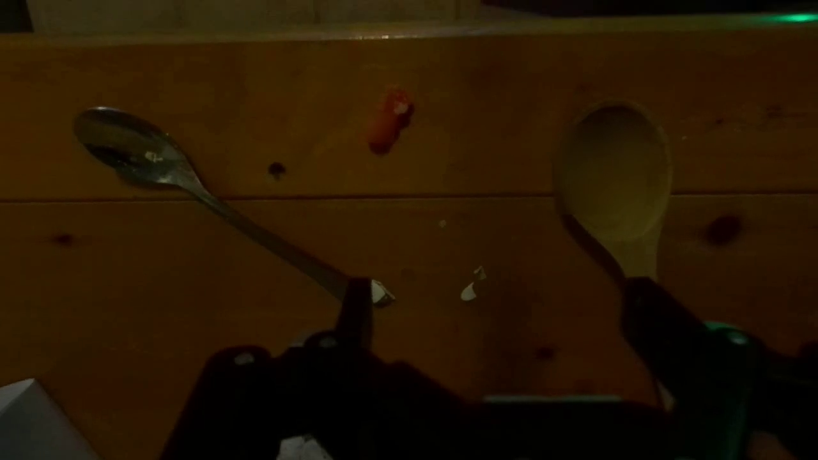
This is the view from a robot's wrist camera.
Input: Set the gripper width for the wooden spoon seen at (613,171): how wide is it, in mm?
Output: 56
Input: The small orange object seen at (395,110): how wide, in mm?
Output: 16
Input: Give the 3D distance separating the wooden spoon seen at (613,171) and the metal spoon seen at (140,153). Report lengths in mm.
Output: 242
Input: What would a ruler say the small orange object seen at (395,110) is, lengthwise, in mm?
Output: 35
